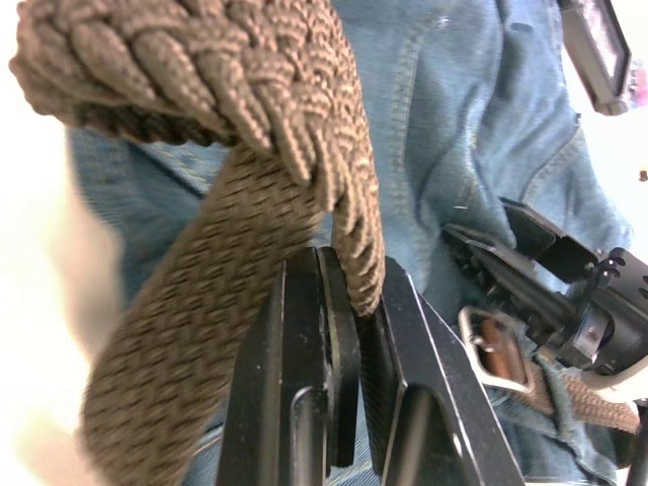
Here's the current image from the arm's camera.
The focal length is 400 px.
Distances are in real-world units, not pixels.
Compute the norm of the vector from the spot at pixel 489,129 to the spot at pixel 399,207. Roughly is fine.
They're about 96 millimetres apart.
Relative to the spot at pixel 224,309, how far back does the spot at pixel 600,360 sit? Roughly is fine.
That's about 130 millimetres.
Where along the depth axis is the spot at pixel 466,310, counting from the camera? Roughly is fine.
The depth is 214 millimetres.
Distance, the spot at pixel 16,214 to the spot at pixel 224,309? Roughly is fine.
It's about 76 millimetres.
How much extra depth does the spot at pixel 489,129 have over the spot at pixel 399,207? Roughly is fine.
49 millimetres more distance.
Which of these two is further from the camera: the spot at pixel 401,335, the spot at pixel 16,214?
The spot at pixel 16,214 is further.
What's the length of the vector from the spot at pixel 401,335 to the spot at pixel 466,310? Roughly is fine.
Close to 167 millimetres.
